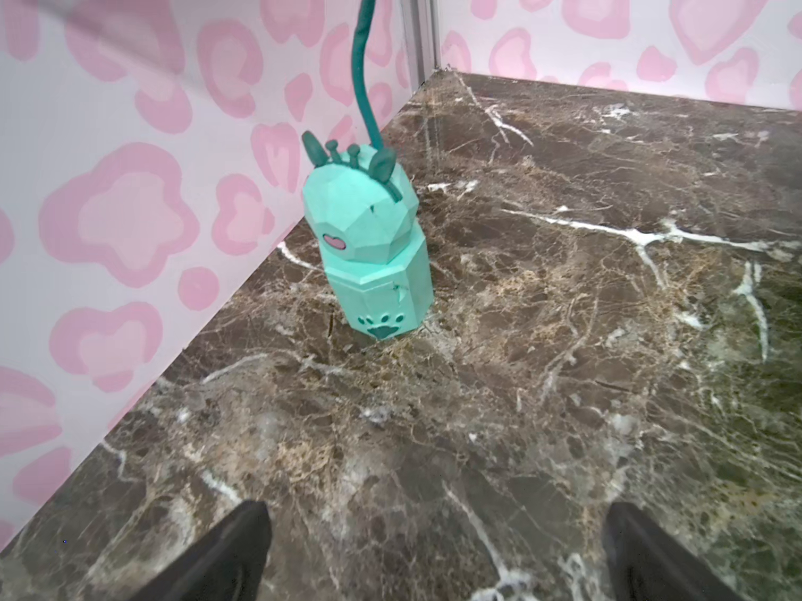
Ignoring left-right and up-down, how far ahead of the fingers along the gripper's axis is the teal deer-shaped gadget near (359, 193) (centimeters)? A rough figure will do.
11 cm
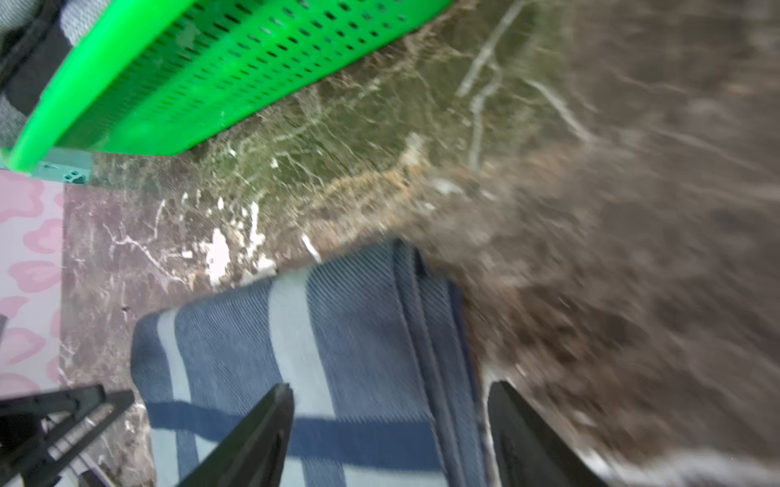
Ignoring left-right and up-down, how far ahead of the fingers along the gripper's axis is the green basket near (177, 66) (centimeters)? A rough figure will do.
9 cm
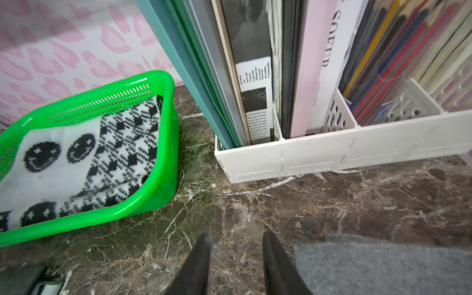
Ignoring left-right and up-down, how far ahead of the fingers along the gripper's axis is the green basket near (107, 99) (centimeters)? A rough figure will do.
29 cm
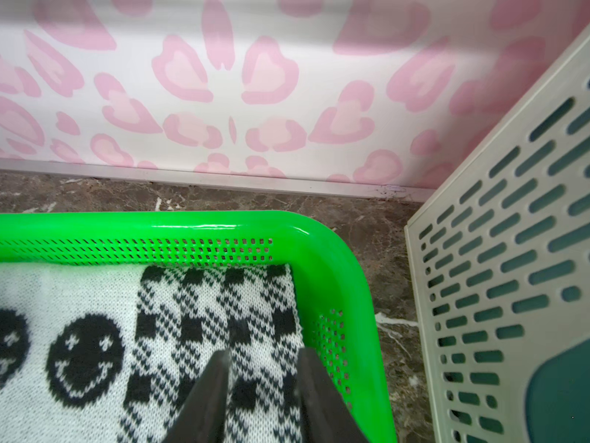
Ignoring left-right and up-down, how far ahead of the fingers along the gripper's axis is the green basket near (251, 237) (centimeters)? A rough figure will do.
11 cm
